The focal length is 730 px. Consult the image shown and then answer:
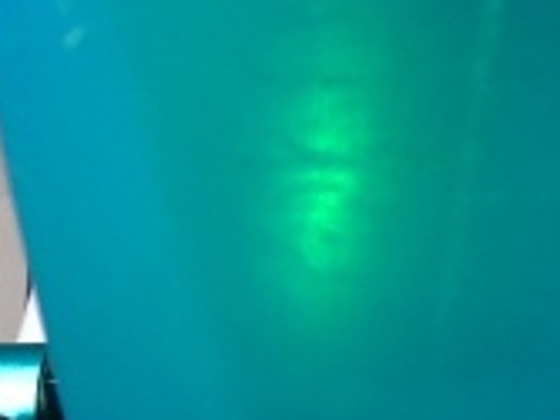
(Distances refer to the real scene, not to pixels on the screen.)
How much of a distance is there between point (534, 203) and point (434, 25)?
0.013 m

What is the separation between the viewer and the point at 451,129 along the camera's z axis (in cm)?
4.2

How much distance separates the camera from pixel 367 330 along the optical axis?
4.9 centimetres

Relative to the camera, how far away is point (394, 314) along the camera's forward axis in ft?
0.159

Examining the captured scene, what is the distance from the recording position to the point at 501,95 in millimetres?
41

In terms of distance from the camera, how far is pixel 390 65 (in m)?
0.041

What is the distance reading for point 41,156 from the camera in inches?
1.86

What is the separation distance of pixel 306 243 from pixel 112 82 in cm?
1.5

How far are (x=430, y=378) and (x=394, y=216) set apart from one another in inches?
0.53

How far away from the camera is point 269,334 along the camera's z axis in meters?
0.050

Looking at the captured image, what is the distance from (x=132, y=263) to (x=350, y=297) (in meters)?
0.015

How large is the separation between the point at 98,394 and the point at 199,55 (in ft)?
0.100

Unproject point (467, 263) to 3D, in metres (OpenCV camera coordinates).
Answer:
(0.012, 0.003, 0.047)

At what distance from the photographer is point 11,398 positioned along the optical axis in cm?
8.5

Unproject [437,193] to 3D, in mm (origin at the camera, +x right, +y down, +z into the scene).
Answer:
(9, -1, 44)

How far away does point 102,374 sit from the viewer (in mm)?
56

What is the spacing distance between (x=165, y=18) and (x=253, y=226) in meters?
0.014

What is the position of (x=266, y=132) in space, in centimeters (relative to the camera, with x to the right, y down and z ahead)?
(-0.1, -0.4, 4.3)
